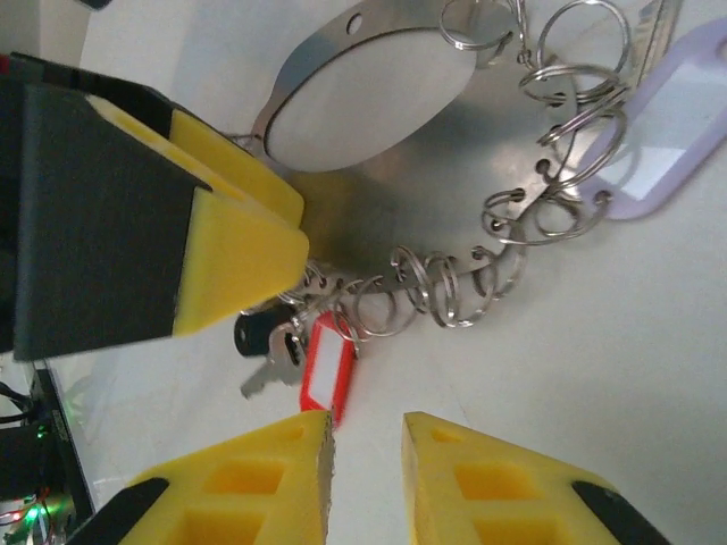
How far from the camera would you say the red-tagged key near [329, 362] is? From the viewpoint of this photo, the red-tagged key near [329, 362] is 16.5 cm away.
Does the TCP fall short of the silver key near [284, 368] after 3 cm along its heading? Yes.
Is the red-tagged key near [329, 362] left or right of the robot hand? Relative to the gripper, the red-tagged key near [329, 362] is on the left.
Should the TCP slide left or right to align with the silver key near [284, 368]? With the gripper as reference, the silver key near [284, 368] sits to the left.
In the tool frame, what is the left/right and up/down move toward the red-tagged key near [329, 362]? The alignment correction needed for the red-tagged key near [329, 362] in the end effector's frame is 1.4 cm to the left and 3.2 cm down.
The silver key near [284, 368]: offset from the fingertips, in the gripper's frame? In the gripper's frame, the offset from the fingertips to the silver key near [284, 368] is 3.5 cm to the left, 5.0 cm down and 8.3 cm forward.
